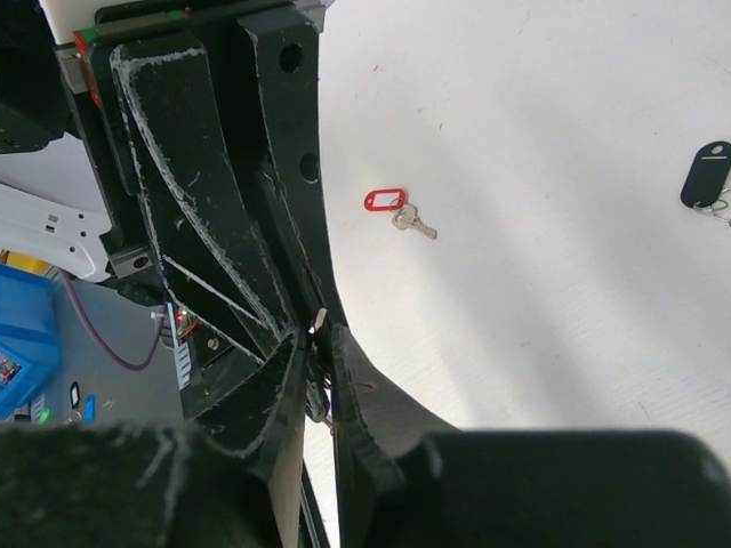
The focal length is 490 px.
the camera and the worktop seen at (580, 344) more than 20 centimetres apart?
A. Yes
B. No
A

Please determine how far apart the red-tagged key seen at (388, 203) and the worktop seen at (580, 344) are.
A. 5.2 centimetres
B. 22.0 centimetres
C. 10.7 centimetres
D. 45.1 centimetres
B

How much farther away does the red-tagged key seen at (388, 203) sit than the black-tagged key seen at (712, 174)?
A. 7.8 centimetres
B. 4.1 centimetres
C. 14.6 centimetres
C

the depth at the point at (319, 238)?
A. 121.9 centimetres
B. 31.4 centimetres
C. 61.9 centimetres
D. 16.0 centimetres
D

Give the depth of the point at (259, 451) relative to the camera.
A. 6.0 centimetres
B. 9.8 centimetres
A

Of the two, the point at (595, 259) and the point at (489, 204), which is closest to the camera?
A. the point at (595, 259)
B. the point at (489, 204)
A

